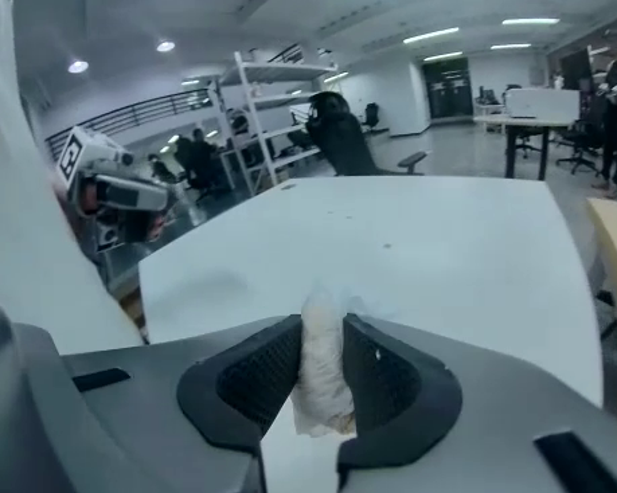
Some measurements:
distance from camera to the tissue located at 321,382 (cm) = 9.9
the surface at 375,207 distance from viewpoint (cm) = 37.8
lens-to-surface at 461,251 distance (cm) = 21.4
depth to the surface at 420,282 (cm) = 20.3
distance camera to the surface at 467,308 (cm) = 15.8
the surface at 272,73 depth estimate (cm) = 208.1
